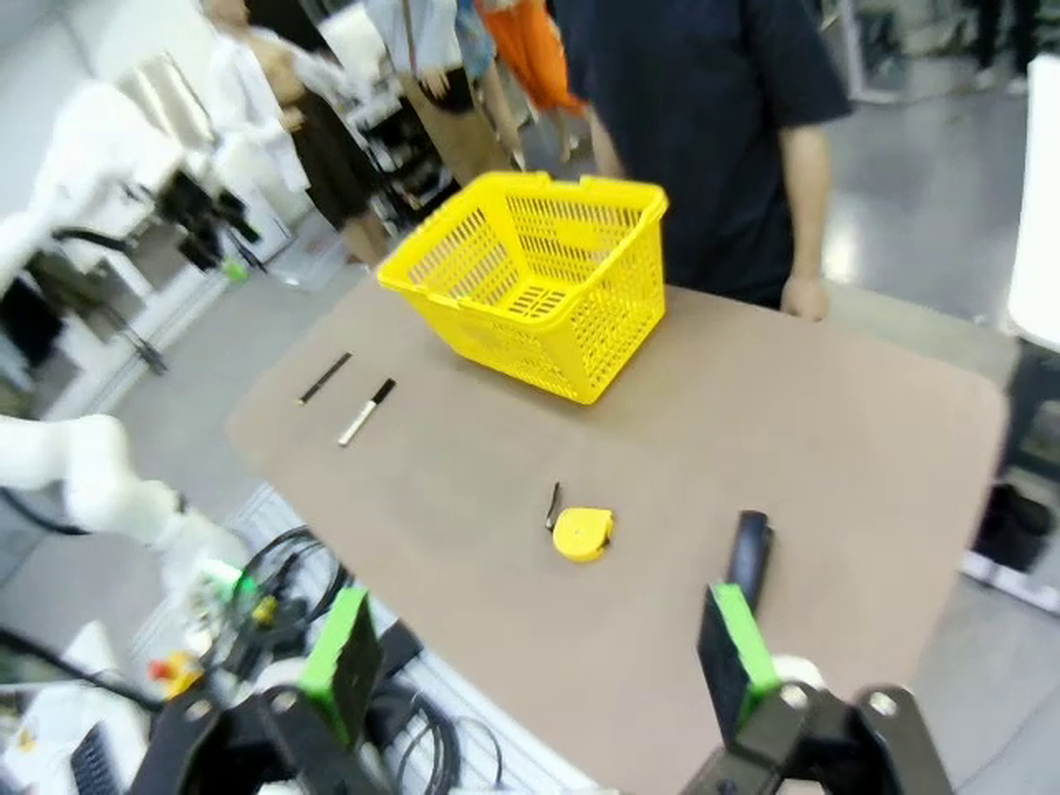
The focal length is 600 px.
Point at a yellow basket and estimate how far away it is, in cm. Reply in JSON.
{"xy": [535, 272], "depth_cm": 97.2}
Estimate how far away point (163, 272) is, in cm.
379.3
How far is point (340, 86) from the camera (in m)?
2.15
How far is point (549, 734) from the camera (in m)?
0.53
